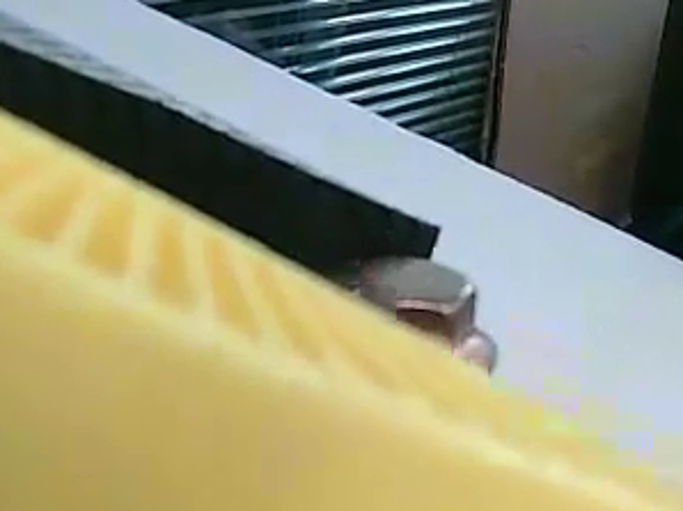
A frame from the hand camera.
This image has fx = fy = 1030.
The scene depth at the surface at [363, 214] is 10.9 centimetres.
The scene depth at the surface at [665, 30] is 171.3 centimetres.
The scene depth at the surface at [347, 223] is 10.8 centimetres.
The scene depth at the surface at [645, 79] is 169.6 centimetres.
The scene depth at the surface at [649, 253] is 48.3 centimetres.
The scene depth at the surface at [280, 108] is 57.1 centimetres.
